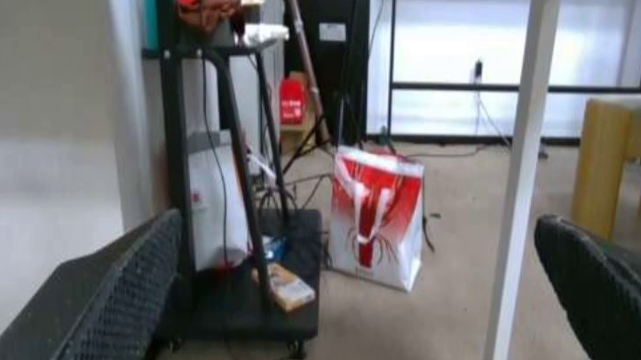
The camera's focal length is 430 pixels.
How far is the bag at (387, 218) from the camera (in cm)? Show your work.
Actual size ≈ 28.8 cm
Opposite edges: (331, 215), (421, 221)
Size in the image = sqrt((421 - 331)^2 + (221 - 215)^2) = 90 px
Depth = focal length * actual size / size in the image = 430 * 28.8 / 90 = 137.6 cm
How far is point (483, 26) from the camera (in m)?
2.83
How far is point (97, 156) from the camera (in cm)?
90.9
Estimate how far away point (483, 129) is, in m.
2.97
